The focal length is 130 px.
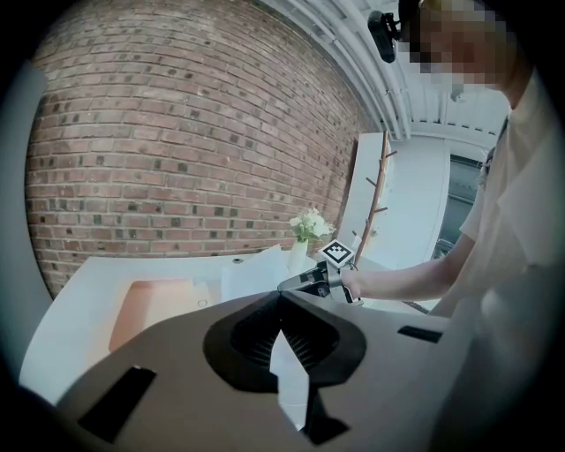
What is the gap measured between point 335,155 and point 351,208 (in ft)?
1.650

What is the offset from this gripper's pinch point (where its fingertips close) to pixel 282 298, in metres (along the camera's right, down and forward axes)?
(-0.006, 0.004, -0.012)

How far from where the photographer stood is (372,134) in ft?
3.178

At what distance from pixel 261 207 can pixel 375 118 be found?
217.0 cm

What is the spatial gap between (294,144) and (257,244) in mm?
655

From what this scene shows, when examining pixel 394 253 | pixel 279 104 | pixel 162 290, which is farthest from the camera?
pixel 394 253

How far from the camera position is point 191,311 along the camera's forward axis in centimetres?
29.9

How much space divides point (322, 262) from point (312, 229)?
23.4 cm

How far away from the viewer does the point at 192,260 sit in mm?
543

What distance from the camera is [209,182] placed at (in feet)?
1.771

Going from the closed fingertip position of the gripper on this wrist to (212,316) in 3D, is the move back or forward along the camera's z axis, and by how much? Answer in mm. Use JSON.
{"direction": "back", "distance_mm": 46}

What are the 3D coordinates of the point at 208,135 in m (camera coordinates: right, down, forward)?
(-0.307, -0.390, 0.470)

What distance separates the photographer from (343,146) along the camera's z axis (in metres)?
1.051

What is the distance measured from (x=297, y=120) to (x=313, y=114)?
186 mm

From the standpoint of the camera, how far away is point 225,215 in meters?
0.631

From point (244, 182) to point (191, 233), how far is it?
358 mm

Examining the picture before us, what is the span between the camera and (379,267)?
0.999m

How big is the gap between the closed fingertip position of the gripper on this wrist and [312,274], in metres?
0.190

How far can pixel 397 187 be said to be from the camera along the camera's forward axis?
1514mm

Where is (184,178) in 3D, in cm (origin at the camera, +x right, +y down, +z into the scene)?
(-40.0, -19.6, 46.9)

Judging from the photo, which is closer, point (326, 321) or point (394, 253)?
point (326, 321)

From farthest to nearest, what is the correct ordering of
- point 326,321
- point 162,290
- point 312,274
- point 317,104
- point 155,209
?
1. point 317,104
2. point 155,209
3. point 162,290
4. point 312,274
5. point 326,321

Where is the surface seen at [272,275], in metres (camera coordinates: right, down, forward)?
(-0.020, 0.126, 0.323)

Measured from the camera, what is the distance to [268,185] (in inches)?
28.67

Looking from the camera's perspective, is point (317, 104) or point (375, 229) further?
point (375, 229)

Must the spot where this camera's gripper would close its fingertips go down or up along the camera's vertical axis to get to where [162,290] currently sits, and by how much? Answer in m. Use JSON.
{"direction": "down", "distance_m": 0.154}

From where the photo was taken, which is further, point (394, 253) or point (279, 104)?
point (394, 253)
